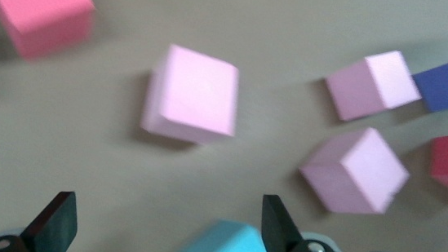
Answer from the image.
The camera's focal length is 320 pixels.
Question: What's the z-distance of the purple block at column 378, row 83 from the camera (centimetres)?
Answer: Looks like 33.9 cm.

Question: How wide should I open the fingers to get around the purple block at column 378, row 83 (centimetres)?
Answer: I'd say 5.9 cm.

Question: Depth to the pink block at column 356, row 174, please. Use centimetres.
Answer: 29.5 cm or so.

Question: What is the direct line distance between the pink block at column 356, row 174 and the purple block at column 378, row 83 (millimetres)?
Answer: Looks like 108 mm.

